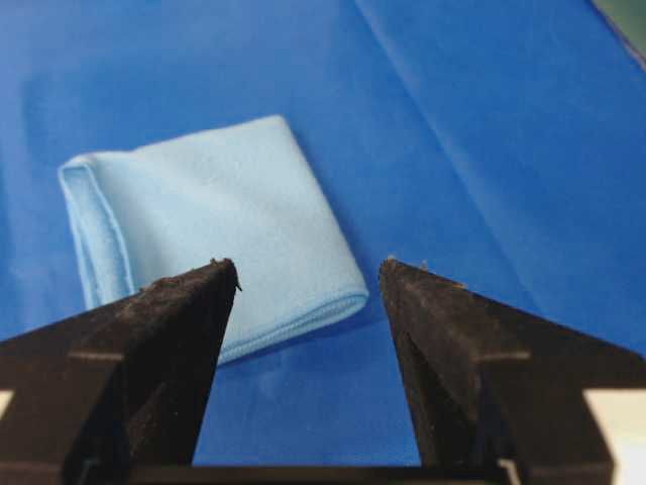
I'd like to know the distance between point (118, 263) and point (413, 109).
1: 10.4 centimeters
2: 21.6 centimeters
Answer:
2: 21.6 centimeters
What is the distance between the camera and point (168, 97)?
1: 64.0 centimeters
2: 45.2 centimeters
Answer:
2: 45.2 centimeters
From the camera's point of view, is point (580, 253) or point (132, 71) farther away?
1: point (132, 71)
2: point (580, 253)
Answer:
1: point (132, 71)
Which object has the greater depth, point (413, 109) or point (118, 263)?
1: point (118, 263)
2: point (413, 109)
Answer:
2: point (413, 109)
